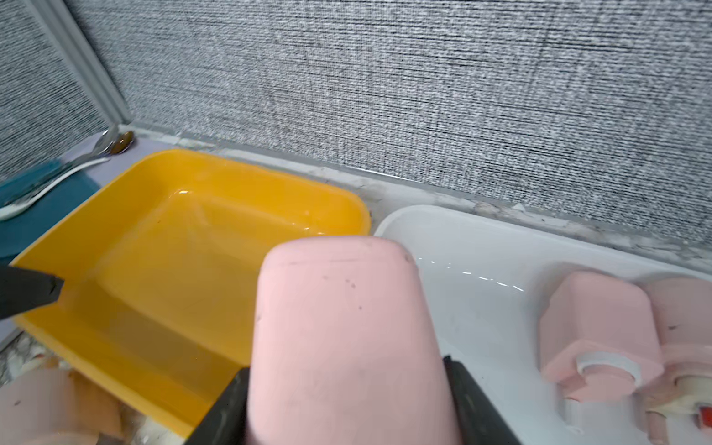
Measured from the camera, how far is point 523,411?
0.904 feet

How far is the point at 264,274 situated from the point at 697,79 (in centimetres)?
42.7

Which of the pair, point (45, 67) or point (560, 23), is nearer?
point (560, 23)

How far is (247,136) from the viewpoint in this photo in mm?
577

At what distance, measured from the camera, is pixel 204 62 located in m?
0.509

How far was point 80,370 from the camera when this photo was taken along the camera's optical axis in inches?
9.57

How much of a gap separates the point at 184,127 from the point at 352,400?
0.709 meters

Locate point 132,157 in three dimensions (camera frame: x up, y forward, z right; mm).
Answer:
(114, 555, -419)

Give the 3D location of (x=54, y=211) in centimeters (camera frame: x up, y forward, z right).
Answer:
(1.6, 47.4, -48.4)

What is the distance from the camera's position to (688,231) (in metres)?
0.383

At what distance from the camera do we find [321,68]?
43.4 cm

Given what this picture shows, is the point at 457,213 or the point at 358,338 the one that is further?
the point at 457,213

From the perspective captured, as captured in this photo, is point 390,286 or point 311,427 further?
point 390,286

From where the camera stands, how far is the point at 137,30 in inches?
20.58

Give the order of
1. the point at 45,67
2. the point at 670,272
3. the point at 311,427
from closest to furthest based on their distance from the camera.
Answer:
the point at 311,427 → the point at 670,272 → the point at 45,67

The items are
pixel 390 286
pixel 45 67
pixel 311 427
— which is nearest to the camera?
pixel 311 427

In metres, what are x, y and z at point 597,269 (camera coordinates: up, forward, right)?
(-0.040, 0.285, 0.217)

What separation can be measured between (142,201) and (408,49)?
419 millimetres

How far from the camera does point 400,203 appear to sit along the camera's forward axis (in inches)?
17.02

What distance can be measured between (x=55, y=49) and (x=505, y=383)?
892 millimetres

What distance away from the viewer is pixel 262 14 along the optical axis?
0.415m

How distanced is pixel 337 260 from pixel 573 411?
297 mm

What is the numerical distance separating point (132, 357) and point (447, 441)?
0.373m
